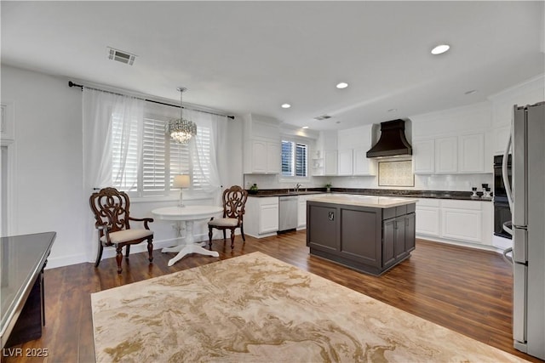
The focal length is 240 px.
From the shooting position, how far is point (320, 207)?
3.75 m

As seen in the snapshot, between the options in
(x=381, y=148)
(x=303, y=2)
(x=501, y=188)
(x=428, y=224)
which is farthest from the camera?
(x=381, y=148)

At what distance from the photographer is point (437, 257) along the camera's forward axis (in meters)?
3.79

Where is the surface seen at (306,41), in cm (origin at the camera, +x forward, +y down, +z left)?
(244, -144, -34)

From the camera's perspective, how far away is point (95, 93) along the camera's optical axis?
11.8 ft

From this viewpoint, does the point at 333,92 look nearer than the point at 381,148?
Yes

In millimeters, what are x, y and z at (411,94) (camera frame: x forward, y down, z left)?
(3949, -1437, -2303)

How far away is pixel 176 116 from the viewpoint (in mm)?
4445

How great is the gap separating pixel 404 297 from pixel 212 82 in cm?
362

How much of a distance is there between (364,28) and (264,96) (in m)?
2.10

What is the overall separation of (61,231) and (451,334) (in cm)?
471

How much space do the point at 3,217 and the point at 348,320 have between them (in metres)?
4.26

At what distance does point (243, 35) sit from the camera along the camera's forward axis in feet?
7.70

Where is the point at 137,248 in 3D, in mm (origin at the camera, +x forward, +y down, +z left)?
(4035, 1137, 2281)

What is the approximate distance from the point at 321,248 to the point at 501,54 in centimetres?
325

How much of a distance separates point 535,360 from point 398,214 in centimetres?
192

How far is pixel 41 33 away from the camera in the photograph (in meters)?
2.34

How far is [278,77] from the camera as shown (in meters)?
3.33

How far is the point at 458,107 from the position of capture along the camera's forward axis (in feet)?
15.3

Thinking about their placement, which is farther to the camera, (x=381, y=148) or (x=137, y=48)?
(x=381, y=148)

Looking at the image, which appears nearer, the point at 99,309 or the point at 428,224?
the point at 99,309

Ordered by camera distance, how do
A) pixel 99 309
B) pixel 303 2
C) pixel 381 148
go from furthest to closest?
pixel 381 148
pixel 99 309
pixel 303 2

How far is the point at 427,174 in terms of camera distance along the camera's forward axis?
535 cm
